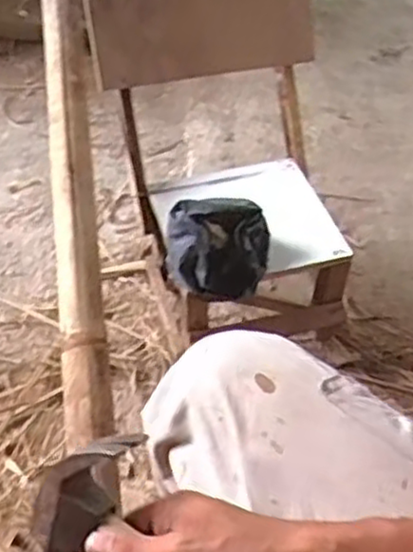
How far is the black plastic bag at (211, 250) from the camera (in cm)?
115.6
